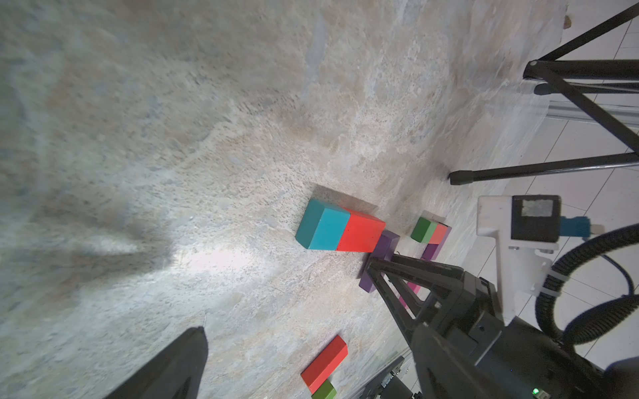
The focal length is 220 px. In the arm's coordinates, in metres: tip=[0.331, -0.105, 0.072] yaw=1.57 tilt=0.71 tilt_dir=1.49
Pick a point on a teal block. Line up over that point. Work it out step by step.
Teal block: at (320, 230)
Going straight down, the gripper lands at: (247, 260)
Gap right in the image ≈ 0.045 m
Gap up in the image ≈ 0.009 m
Image right, in the arm's axes = (cos(yaw), sin(yaw)) = (cos(1.57), sin(1.57)) = (0.001, 1.000)
Image up, in the arm's axes = (-sin(yaw), cos(yaw)) = (-1.000, 0.001)
Move = gap right · image right + gap up · image up = 0.045 · (0.001, 1.000) + 0.009 · (-1.000, 0.001) = (-0.009, 0.045) m
Target = tip + move = (0.331, -0.105) + (-0.009, 0.045) = (0.322, -0.060) m
Distance to move = √((-0.009)² + 0.045²) = 0.046 m
Lined up before moving (within 0.02 m)? 0.046 ≥ 0.02, so no
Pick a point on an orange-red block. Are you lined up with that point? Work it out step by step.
Orange-red block: at (364, 227)
Going straight down, the gripper lands at: (247, 260)
Gap right in the image ≈ 0.092 m
Gap up in the image ≈ -0.010 m (as if seen from straight overhead; perspective puts the point's pixel above the landing spot)
Image right, in the arm's axes = (cos(yaw), sin(yaw)) = (cos(1.57), sin(1.57)) = (0.001, 1.000)
Image up, in the arm's axes = (-sin(yaw), cos(yaw)) = (-1.000, 0.001)
Move = gap right · image right + gap up · image up = 0.092 · (0.001, 1.000) + (-0.010) · (-1.000, 0.001) = (0.010, 0.092) m
Target = tip + move = (0.331, -0.105) + (0.010, 0.092) = (0.341, -0.013) m
Distance to move = √(0.010² + 0.092²) = 0.093 m
Lined up (within 0.02 m)? 0.093 ≥ 0.02, so no
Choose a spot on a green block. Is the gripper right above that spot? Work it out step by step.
Green block: at (424, 227)
Going straight down, the gripper lands at: (247, 260)
Gap right in the image ≈ 0.228 m
Gap up in the image ≈ -0.070 m (as if seen from straight overhead; perspective puts the point's pixel above the landing spot)
Image right, in the arm's axes = (cos(yaw), sin(yaw)) = (cos(1.57), sin(1.57)) = (0.001, 1.000)
Image up, in the arm's axes = (-sin(yaw), cos(yaw)) = (-1.000, 0.001)
Move = gap right · image right + gap up · image up = 0.228 · (0.001, 1.000) + (-0.070) · (-1.000, 0.001) = (0.070, 0.228) m
Target = tip + move = (0.331, -0.105) + (0.070, 0.228) = (0.401, 0.123) m
Distance to move = √(0.070² + 0.228²) = 0.239 m
Lined up (within 0.02 m)? 0.239 ≥ 0.02, so no
